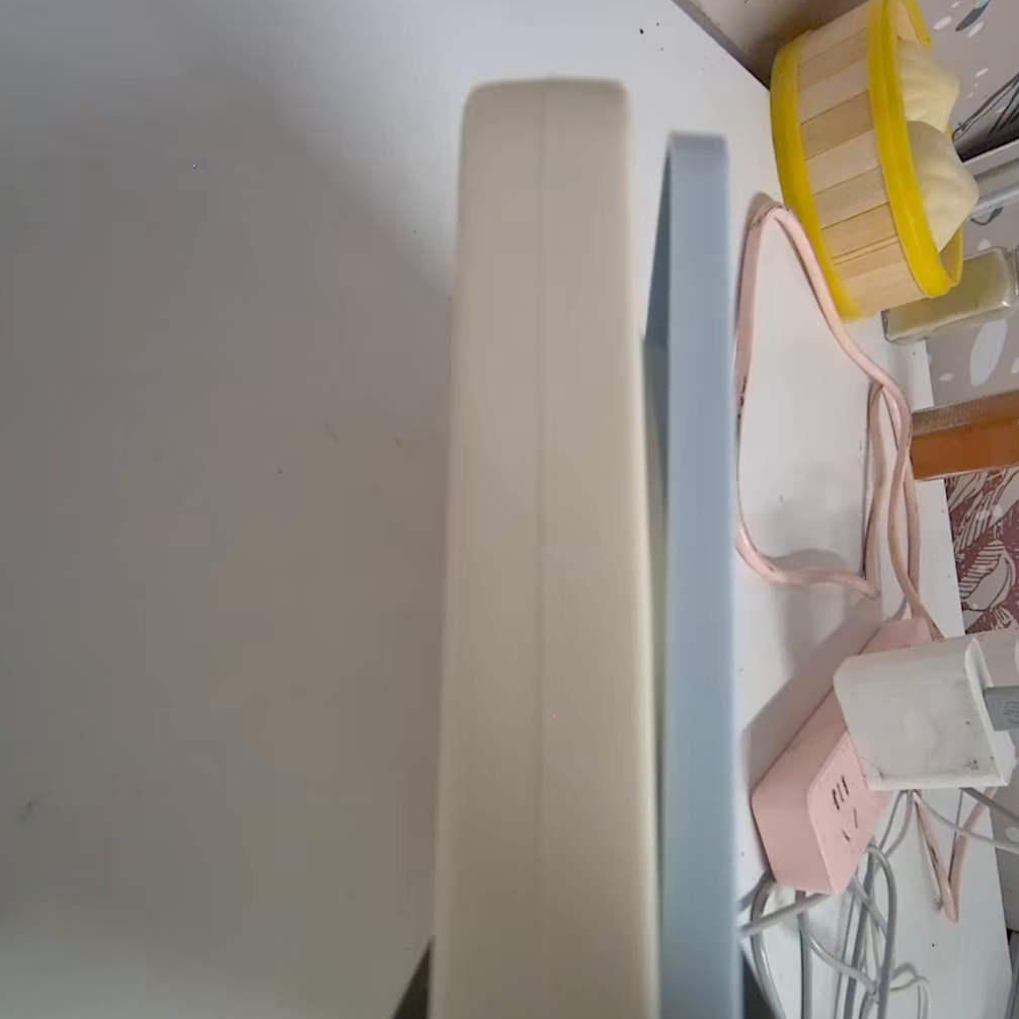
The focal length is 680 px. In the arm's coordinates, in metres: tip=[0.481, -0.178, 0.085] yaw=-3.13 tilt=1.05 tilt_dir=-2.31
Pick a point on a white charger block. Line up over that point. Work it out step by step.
White charger block: pixel (927, 740)
Going straight down, the gripper lands at: (305, 875)
Gap right in the picture: about 0.248 m
Gap up in the picture: about 0.019 m
Picture right, in the arm's axes = (cos(yaw), sin(yaw)) = (cos(-3.13), sin(-3.13)) = (-1.000, -0.012)
Picture up, in the arm's axes = (-sin(yaw), cos(yaw)) = (0.012, -1.000)
Move = gap right * picture right + gap up * picture up = 0.248 * (-1.000, -0.012) + 0.019 * (0.012, -1.000) = (-0.248, -0.022) m
Target = tip + move = (0.481, -0.178) + (-0.248, -0.022) = (0.233, -0.200) m
Distance to move = sqrt((-0.248)^2 + (-0.022)^2) = 0.249 m
Lined up to begin with (within 0.02 m)? 0.249 >= 0.02, so no
